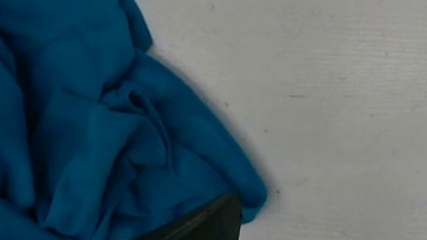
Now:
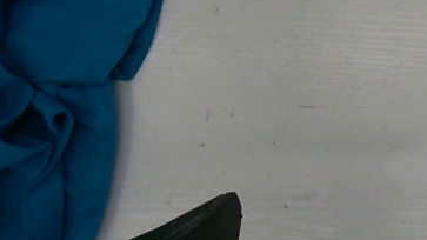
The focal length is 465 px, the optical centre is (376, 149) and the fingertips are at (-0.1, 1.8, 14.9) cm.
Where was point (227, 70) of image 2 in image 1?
[222, 62]
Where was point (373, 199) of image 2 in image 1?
[361, 184]
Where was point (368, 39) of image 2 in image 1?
[354, 31]
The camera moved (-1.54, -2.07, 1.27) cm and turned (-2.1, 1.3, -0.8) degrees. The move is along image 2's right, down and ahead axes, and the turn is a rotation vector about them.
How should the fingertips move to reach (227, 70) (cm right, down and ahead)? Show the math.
In image 1: (222, 62)
Lens distortion: small
Without the rotation = (222, 62) rotated by (2.1, -1.3, 0.8) degrees = (210, 41)
Disparity in y = 41 - 70 = -29 px
Pixels from centre = 41 - 149 = -108 px
Depth = (focal length · move down - pixels from centre · move ahead) / disparity = (465 · (-2.07) - (-108) · 1.27) / (-29) = (-962.55 - (-137.16)) / (-29) = -825.39 / (-29) = 28.5 cm
Right of the camera = (x - centre x) · depth / focal length = (227 - 376) · 28.5 / 465 = -9.1 cm
Down from the camera = (y - centre y) · depth / focal length = (70 - 149) · 28.5 / 465 = -4.8 cm
From the fingertips = (right, down, depth) - fingertips = (-9.1, -4.8, 28.5) - (-0.1, 1.8, 14.9) = (-9.0, -6.6, 13.6) cm
If I closed now, would that point be between the fingertips? no
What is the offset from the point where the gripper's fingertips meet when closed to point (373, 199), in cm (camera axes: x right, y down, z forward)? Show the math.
In image 1: (361, 184)
Lens distortion: small
Without the rotation = (361, 184) rotated by (2.1, -1.3, 0.8) degrees = (350, 167)
Disparity in y = 167 - 199 = -32 px
Pixels from centre = 167 - 149 = 18 px
Depth = (focal length · move down - pixels from centre · move ahead) / disparity = (465 · (-2.07) - 18 · 1.27) / (-32) = (-962.55 - 22.86) / (-32) = -985.41 / (-32) = 30.8 cm
Right of the camera = (x - centre x) · depth / focal length = (373 - 376) · 30.8 / 465 = -0.2 cm
Down from the camera = (y - centre y) · depth / focal length = (199 - 149) · 30.8 / 465 = 3.3 cm
From the fingertips = (right, down, depth) - fingertips = (-0.2, 3.3, 30.8) - (-0.1, 1.8, 14.9) = (-0.1, 1.5, 15.9) cm
If I closed now, would that point be between the fingertips? no
